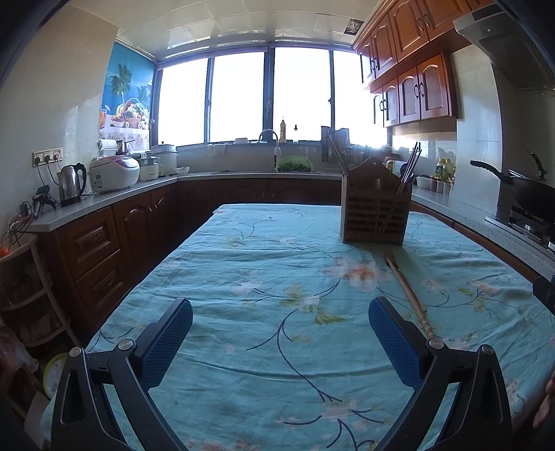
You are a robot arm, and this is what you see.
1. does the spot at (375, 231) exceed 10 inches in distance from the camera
yes
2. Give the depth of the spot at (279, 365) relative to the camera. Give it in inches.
6.5 inches
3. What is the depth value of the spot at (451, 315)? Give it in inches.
7.9 inches
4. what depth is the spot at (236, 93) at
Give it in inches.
72.5 inches
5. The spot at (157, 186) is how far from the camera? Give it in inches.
46.8 inches
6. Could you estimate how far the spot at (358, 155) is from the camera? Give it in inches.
67.3 inches
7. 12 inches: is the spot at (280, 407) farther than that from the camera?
no
